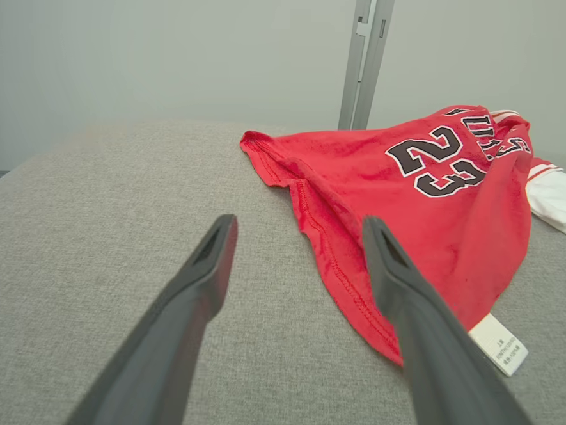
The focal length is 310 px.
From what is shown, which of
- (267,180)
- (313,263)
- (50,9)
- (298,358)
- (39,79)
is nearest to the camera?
(298,358)

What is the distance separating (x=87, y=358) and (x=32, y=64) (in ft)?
2.793

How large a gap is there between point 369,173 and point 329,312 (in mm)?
174

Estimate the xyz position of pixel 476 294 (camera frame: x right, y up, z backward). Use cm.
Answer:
(13.0, -5.5, -20.6)

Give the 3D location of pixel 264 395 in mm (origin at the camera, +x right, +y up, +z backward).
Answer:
(-10, -101, -173)

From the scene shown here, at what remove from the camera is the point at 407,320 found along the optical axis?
0.071m

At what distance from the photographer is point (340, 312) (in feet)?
0.687

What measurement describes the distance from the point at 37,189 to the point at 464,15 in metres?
0.823

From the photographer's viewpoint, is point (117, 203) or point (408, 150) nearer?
point (117, 203)

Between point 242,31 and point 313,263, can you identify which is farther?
point 242,31

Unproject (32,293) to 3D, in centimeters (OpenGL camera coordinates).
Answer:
(-17.2, -5.6, -21.3)

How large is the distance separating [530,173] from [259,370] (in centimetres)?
38.1

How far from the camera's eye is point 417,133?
0.353 metres

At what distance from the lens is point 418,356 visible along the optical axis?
0.065 m

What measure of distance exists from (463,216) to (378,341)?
0.502 feet

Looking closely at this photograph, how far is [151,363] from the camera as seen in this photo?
0.203 ft

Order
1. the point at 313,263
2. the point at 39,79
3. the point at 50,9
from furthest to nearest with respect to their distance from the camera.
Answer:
1. the point at 39,79
2. the point at 50,9
3. the point at 313,263

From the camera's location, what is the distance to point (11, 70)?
73.6cm

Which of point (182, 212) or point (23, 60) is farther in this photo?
point (23, 60)

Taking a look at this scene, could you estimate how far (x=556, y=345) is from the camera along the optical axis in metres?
0.195

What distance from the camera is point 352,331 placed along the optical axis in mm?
200

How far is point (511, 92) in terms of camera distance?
0.734m

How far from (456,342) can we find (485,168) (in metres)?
0.336
